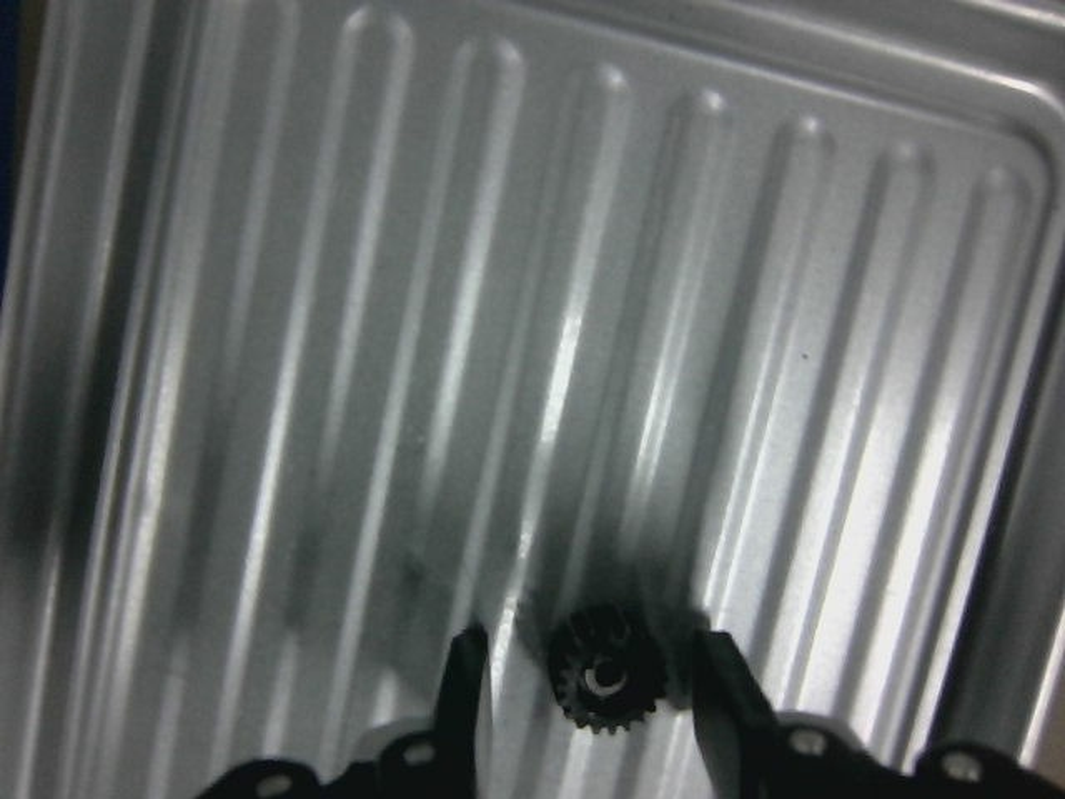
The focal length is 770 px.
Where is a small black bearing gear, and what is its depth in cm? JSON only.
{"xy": [604, 658], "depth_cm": 14.6}
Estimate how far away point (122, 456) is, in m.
0.144
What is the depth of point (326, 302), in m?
0.144
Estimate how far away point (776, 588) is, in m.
0.156
